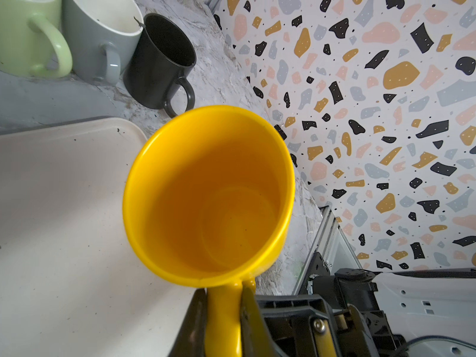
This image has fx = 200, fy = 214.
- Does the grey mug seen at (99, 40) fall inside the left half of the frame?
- yes
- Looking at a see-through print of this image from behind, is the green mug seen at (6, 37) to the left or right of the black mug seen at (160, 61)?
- right
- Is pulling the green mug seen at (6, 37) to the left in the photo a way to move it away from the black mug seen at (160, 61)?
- yes
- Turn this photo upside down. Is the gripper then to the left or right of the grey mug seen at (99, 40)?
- left
